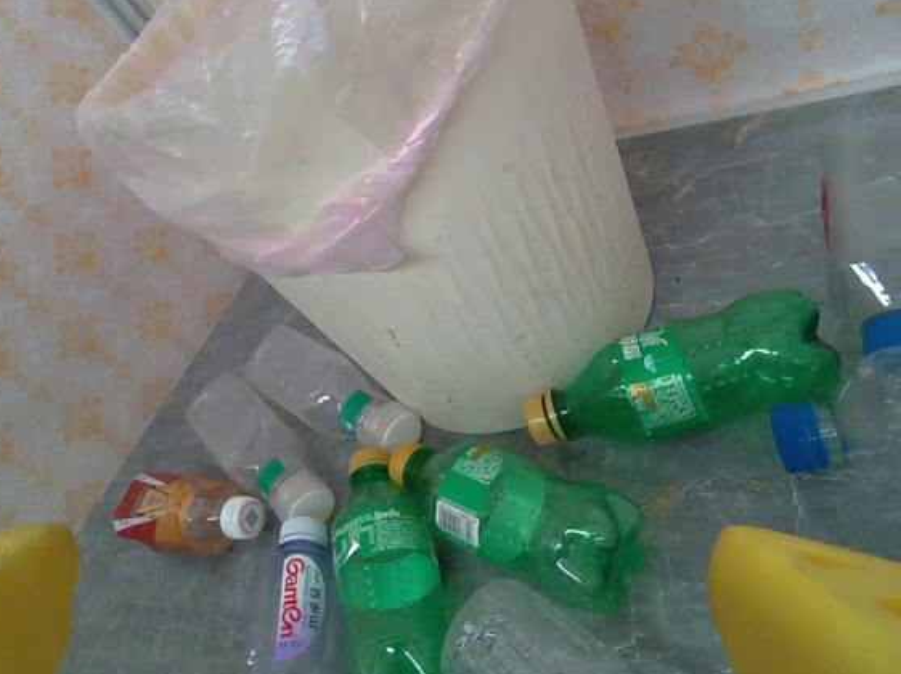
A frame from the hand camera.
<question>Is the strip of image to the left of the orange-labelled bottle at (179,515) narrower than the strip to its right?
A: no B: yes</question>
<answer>B</answer>
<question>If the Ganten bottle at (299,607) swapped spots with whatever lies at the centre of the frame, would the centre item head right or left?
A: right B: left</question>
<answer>B</answer>
